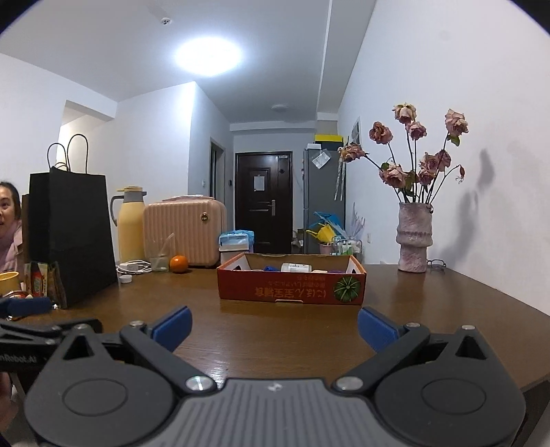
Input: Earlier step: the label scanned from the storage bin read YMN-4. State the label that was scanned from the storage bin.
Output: The scanned storage bin label was YMN-4.
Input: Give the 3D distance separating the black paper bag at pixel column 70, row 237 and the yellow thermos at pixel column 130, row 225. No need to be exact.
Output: 404 millimeters.
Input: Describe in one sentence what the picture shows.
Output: A robot gripper's dark jaws reach over a brown tabletop holding a wide red box, a pink case, a yellow jug and a vase of dusty-pink flowers in a white-walled room.
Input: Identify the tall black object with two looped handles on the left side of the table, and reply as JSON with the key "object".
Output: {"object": "black bag"}
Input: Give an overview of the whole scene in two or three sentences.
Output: A brown table stands in a bright room with white walls, a round ceiling light and a dark door at the back. Various items are set out along it, including a black bag, a yellow jug, a ribbed pink case, a low red box and a vase of tall flowers. Dark gripper parts with blue tips fill the foreground, and part of a person is visible at the left edge.
